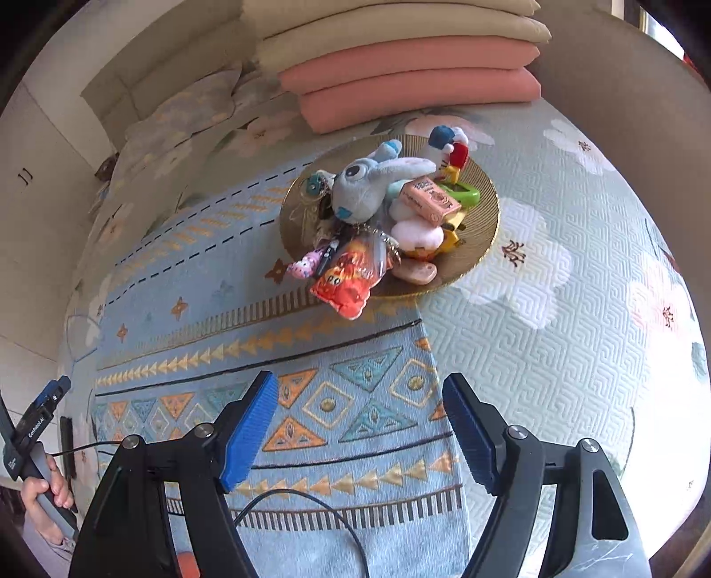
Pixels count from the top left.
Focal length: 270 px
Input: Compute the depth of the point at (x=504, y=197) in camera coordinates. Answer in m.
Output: 0.348 m
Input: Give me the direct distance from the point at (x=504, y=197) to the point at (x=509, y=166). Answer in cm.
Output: 8.5 cm
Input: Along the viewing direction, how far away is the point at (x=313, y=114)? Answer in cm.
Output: 45.7 cm
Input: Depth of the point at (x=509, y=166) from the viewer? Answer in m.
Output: 0.372 m
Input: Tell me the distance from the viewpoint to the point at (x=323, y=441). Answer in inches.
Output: 10.4 in
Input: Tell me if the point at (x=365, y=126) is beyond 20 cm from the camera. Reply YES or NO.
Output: YES
